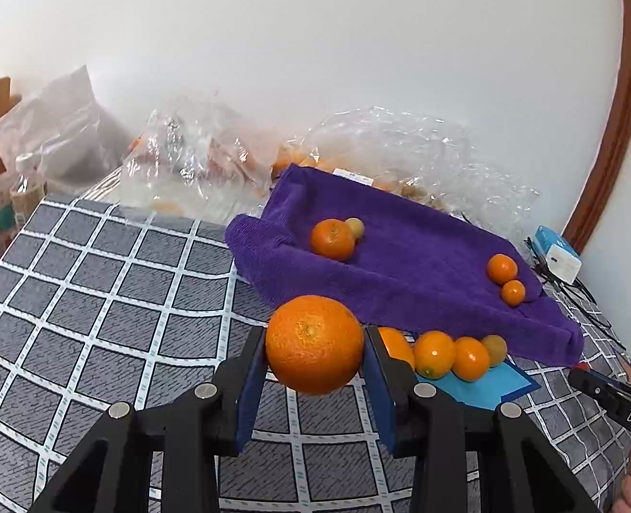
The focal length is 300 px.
**Going by depth from the camera, is the point at [484, 422] the nearer one relative to the point at [78, 208]? Write 1 for yes and 0 for no.**
1

**please estimate depth for the point at [547, 365]
Measure in mm.**
225

**how far is the point at [547, 365] from the point at [96, 276] in real life
Measure in mm.**
420

**Quick one: depth of the point at [96, 276] (mm)?**
172

